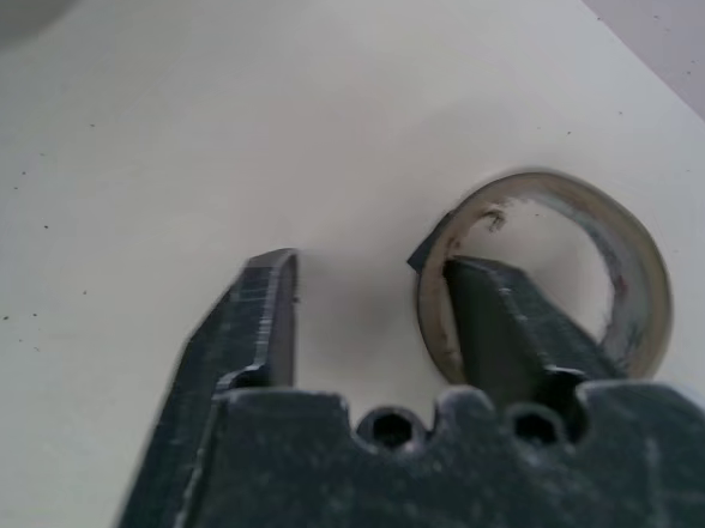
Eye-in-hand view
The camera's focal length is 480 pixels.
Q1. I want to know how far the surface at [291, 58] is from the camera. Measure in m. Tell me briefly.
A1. 0.114 metres, roughly.

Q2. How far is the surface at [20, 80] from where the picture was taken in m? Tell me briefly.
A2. Depth: 0.102 metres.

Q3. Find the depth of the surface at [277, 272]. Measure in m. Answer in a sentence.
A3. It's about 0.094 metres away.

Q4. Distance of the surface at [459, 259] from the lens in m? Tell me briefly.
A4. Roughly 0.110 metres.

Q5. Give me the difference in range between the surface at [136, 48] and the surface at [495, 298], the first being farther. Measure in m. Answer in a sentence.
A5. Depth difference is 0.022 metres.

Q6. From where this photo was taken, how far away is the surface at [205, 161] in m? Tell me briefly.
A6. About 0.108 metres from the camera.

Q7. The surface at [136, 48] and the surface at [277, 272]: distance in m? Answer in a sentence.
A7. I'd say 0.064 metres.

